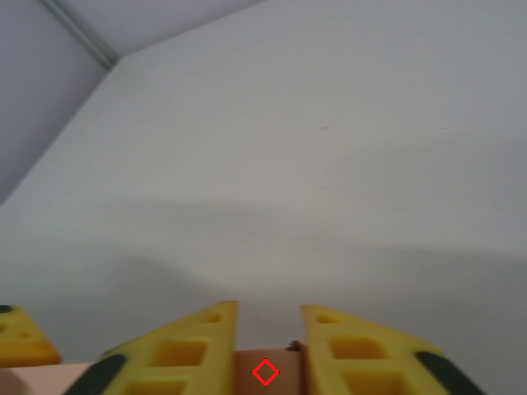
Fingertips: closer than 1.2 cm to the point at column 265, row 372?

No.

